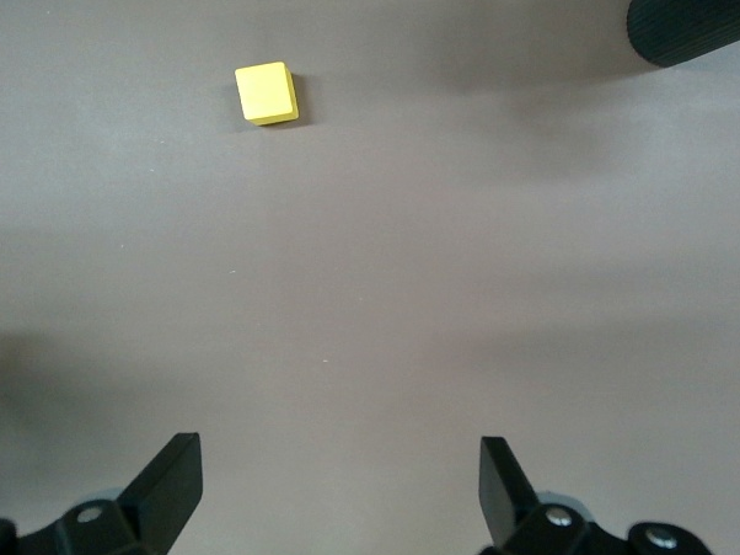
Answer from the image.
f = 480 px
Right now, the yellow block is 39.7 cm from the gripper tips.
